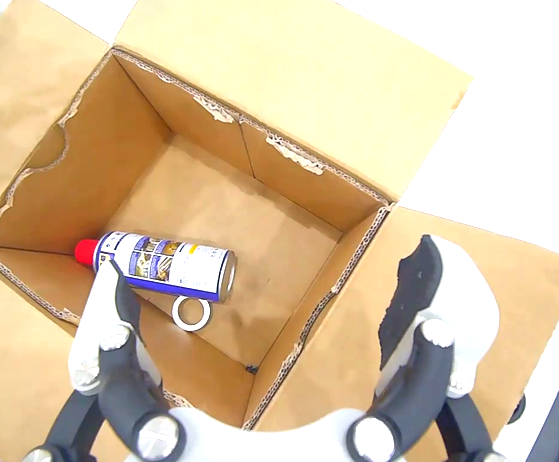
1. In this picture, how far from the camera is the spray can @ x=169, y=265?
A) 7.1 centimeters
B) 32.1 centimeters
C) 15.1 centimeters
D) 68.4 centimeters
B
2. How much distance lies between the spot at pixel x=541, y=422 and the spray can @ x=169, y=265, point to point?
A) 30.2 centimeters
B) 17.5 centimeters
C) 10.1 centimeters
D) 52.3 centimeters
D
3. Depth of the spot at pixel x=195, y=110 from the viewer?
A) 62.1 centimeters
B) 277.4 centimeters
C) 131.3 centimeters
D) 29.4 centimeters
D
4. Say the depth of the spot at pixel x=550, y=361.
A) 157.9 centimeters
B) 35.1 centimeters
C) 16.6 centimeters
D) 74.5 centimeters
B
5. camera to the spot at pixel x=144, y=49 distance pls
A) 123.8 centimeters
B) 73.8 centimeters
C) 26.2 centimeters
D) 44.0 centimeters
C
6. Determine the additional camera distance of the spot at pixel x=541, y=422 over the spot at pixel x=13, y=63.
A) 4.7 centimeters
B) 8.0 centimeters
B
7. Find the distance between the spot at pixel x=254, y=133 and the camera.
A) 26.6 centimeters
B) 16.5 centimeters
A
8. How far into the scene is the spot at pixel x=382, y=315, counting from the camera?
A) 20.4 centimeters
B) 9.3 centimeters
A
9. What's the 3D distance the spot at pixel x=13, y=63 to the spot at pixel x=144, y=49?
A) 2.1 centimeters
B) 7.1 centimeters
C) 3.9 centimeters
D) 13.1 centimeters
D
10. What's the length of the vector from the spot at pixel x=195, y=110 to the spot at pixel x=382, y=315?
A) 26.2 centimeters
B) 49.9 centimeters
A
